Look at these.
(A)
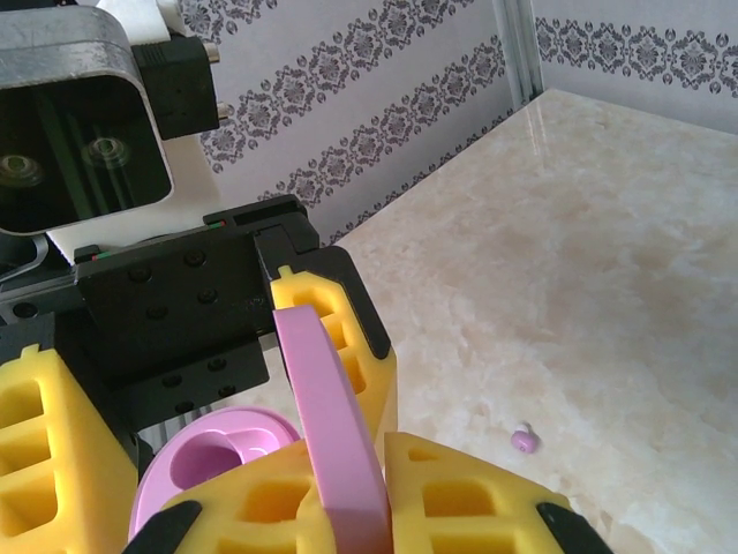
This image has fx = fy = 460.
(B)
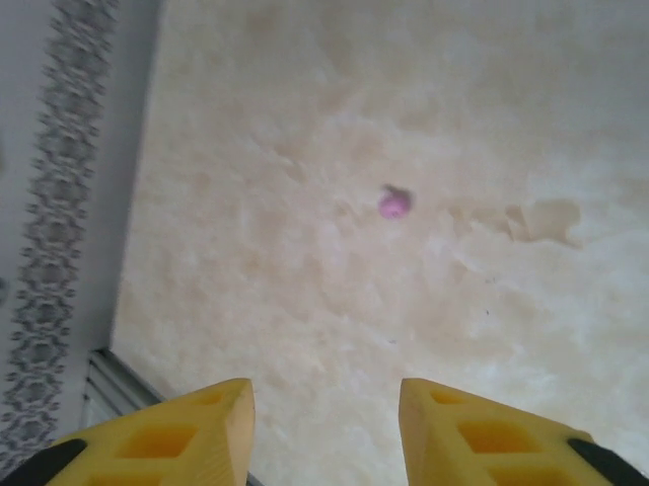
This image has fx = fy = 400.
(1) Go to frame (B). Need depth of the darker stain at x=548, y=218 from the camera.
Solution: 230 mm.
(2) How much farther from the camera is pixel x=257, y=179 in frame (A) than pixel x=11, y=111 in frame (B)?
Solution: 184 mm.
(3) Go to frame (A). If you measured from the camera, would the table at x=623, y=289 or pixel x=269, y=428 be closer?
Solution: Pixel x=269, y=428.
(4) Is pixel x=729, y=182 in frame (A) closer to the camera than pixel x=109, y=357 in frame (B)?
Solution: Yep.
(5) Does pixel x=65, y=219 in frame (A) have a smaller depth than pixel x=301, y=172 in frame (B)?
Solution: Yep.
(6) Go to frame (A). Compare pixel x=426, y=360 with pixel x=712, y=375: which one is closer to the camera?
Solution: Pixel x=712, y=375.
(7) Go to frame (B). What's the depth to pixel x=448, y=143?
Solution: 271 mm.
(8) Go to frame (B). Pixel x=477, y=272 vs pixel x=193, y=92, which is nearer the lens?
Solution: Pixel x=477, y=272.
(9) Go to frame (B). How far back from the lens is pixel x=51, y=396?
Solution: 593 mm.
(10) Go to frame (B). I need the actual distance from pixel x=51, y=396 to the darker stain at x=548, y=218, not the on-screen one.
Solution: 694 mm.
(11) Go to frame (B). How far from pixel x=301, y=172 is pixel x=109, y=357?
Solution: 452 mm.
